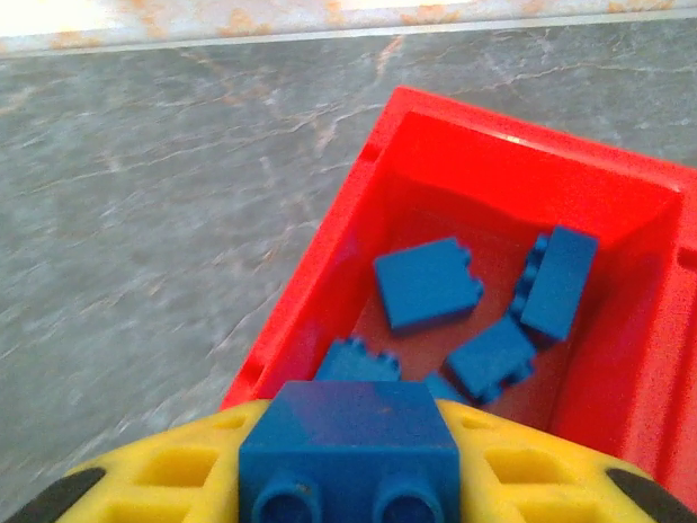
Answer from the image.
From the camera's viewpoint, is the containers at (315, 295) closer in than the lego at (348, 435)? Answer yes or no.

no

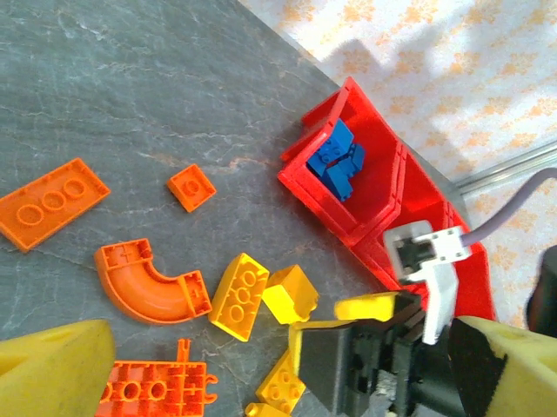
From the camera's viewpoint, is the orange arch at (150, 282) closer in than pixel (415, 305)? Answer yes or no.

yes

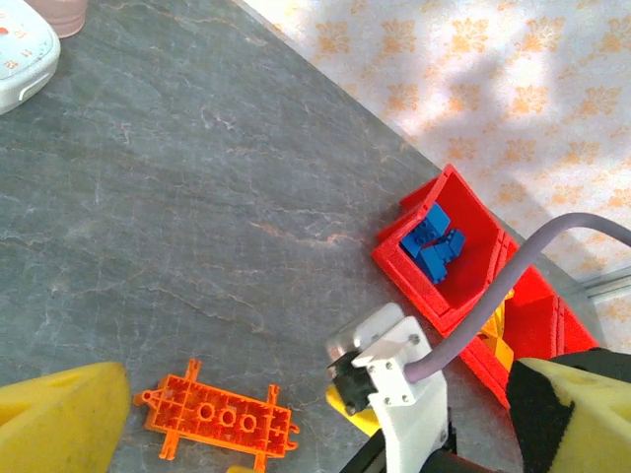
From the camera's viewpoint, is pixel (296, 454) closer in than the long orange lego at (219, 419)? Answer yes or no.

no

